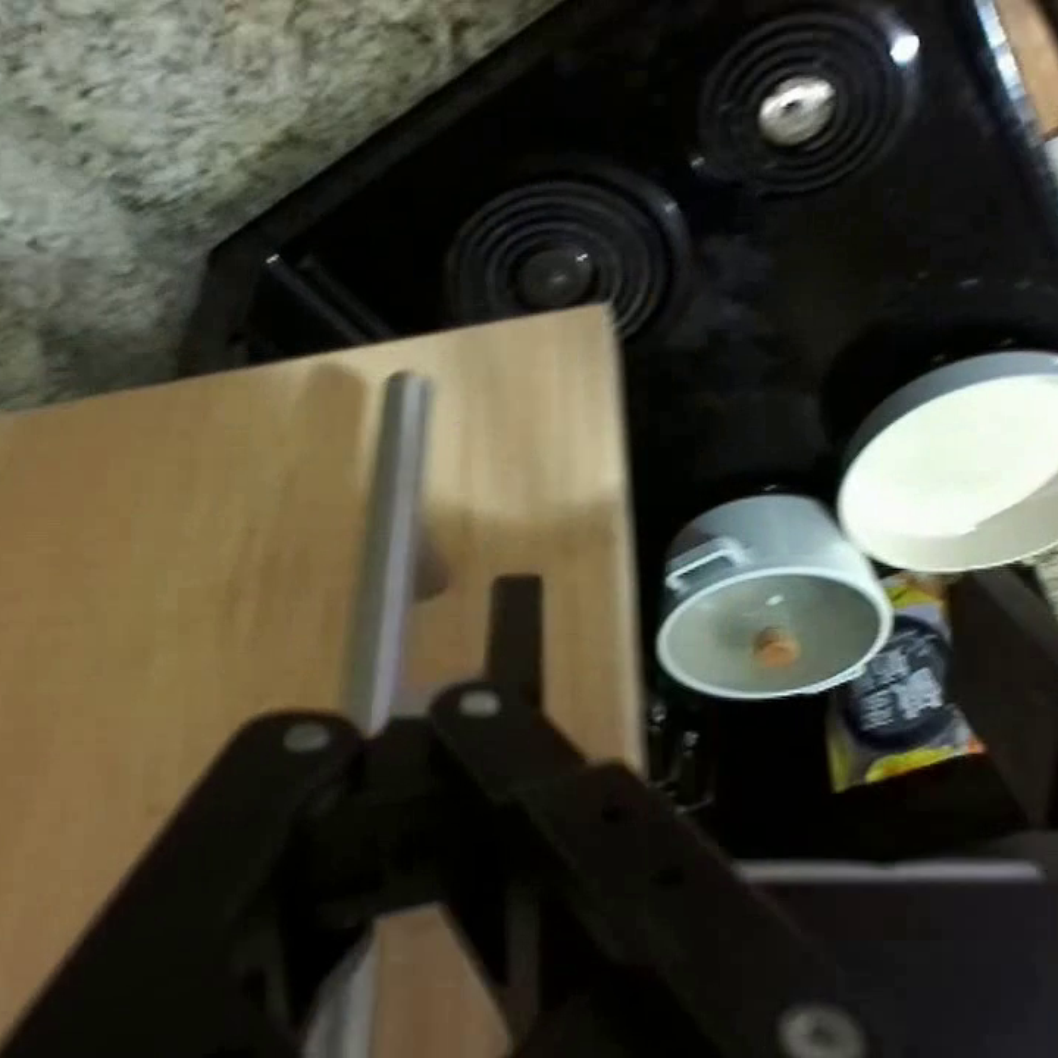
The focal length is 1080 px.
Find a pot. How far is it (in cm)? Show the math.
Position in the image: (779, 614)
Edges: (664, 597), (886, 597)
Size in the image = 886 − 664 = 222 px
True size ≈ 23.5 cm
Depth = focal length × true size / size in the image = 1080 × 23.5 / 222 = 114.3 cm
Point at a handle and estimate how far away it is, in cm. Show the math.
Position in the image: (720, 548)
Edges: (664, 582), (738, 544)
Size in the image = √((738 − 664)² + (582 − 544)²) = 83 px
True size ≈ 8.9 cm
Depth = focal length × true size / size in the image = 1080 × 8.9 / 83 = 115.8 cm
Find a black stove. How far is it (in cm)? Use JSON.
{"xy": [739, 166], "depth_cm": 87.5}
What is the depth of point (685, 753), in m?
1.273
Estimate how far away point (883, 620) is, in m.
1.160
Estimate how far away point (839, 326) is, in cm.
100.4
